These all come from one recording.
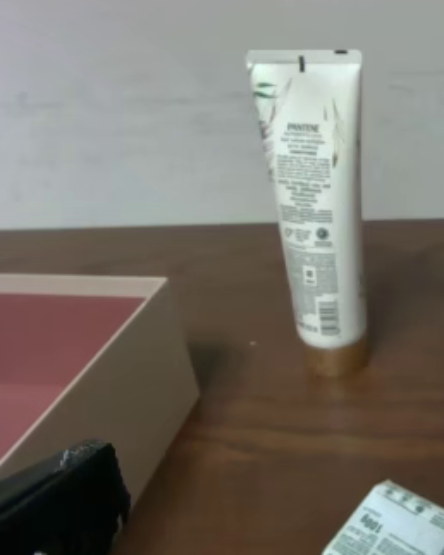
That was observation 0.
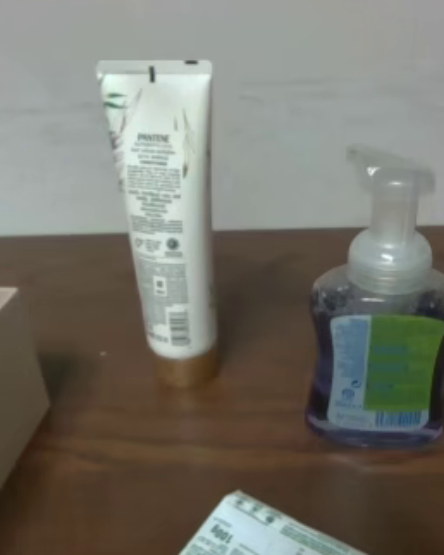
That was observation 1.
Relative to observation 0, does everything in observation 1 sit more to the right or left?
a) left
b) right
a
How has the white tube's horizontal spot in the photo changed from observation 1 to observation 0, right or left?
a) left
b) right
b
